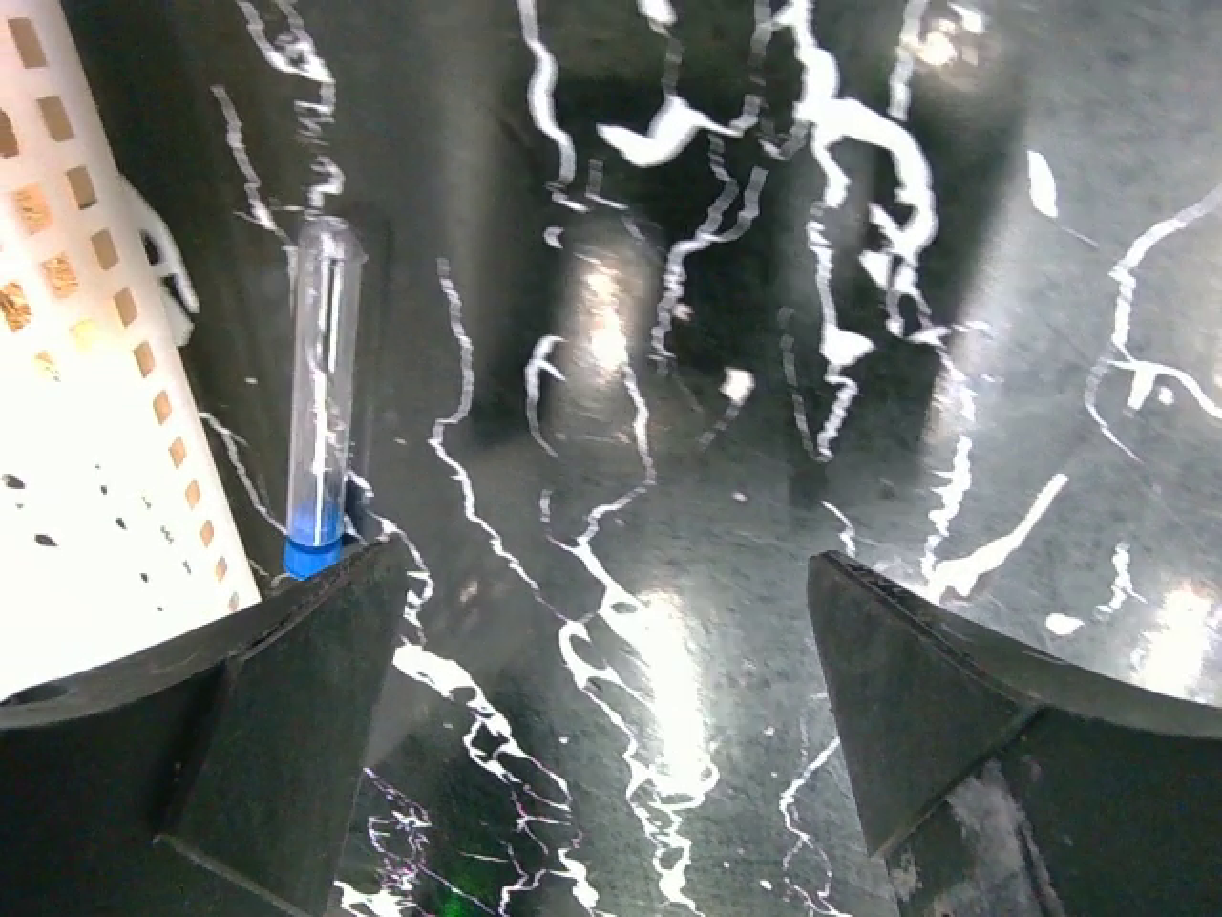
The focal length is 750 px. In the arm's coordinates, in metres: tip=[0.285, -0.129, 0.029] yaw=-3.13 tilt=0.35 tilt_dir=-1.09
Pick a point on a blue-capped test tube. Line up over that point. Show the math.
Blue-capped test tube: at (321, 392)
Going straight down, the gripper lands at: (619, 506)
Error right in the image ≈ -0.067 m
Error up in the image ≈ 0.022 m
Image right, in the arm's axes = (cos(yaw), sin(yaw)) = (cos(-3.13), sin(-3.13)) = (-1.000, -0.012)
Image up, in the arm's axes = (-sin(yaw), cos(yaw)) = (0.012, -1.000)
Move = error right × image right + error up × image up = -0.067 × (-1.000, -0.012) + 0.022 × (0.012, -1.000) = (0.067, -0.021) m
New position = tip + move = (0.285, -0.129) + (0.067, -0.021) = (0.352, -0.150) m
Length of the move = √(0.067² + (-0.021)²) = 0.070 m
Lined up to begin with (within 0.02 m)? 0.070 ≥ 0.02, so no
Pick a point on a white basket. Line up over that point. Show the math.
White basket: at (77, 383)
Going straight down, the gripper lands at: (619, 506)
Error right in the image ≈ -0.099 m
Error up in the image ≈ 0.035 m
Image right, in the arm's axes = (cos(yaw), sin(yaw)) = (cos(-3.13), sin(-3.13)) = (-1.000, -0.012)
Image up, in the arm's axes = (-sin(yaw), cos(yaw)) = (0.012, -1.000)
Move = error right × image right + error up × image up = -0.099 × (-1.000, -0.012) + 0.035 × (0.012, -1.000) = (0.099, -0.034) m
New position = tip + move = (0.285, -0.129) + (0.099, -0.034) = (0.384, -0.163) m
Length of the move = √(0.099² + (-0.034)²) = 0.105 m
Lined up to begin with (within 0.02 m)? 0.105 ≥ 0.02, so no
